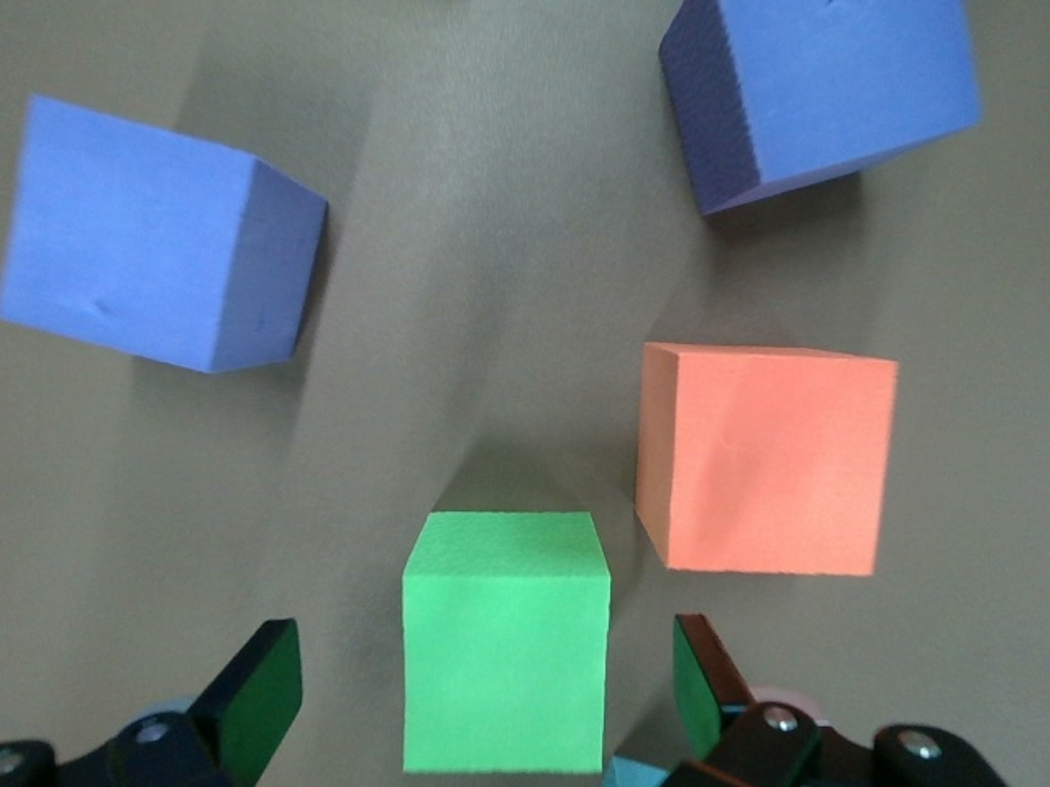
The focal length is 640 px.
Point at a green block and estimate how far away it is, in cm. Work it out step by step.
Position in the image: (509, 591)
Edge pixels: (406, 641), (606, 641)
Apparent size = 606 - 406 = 200 px
Physical size ~ 5.8 cm
Depth = focal length * physical size / apparent size = 640 * 5.8 / 200 = 18.6 cm
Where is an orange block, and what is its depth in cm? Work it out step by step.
Position in the image: (763, 441)
Edge pixels: (759, 571), (770, 348)
Apparent size = sqrt((770 - 759)**2 + (571 - 348)**2) = 223 px
Physical size ~ 6.4 cm
Depth = focal length * physical size / apparent size = 640 * 6.4 / 223 = 18.4 cm
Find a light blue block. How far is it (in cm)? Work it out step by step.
Position in the image: (161, 245)
Edge pixels: (128, 351), (186, 136)
Apparent size = sqrt((186 - 128)**2 + (351 - 136)**2) = 223 px
Physical size ~ 6.0 cm
Depth = focal length * physical size / apparent size = 640 * 6.0 / 223 = 17.2 cm
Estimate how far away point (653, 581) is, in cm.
24.3
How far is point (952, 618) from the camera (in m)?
0.245
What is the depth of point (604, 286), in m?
0.228
